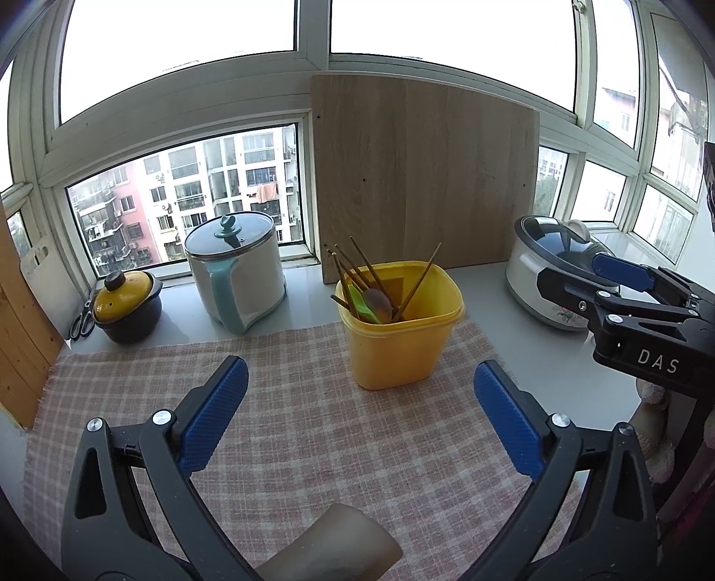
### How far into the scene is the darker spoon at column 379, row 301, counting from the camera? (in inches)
Its depth is about 13.9 inches.

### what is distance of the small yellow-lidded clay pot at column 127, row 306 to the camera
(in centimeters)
Its depth is about 36.5 centimeters.

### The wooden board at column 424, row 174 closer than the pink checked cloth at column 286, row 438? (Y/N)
N.

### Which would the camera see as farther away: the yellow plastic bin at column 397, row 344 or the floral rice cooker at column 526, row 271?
Looks like the floral rice cooker.

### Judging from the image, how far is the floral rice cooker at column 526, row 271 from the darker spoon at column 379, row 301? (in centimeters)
Straight line: 31.0 centimeters.

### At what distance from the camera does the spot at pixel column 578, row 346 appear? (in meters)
That's 0.410 meters.

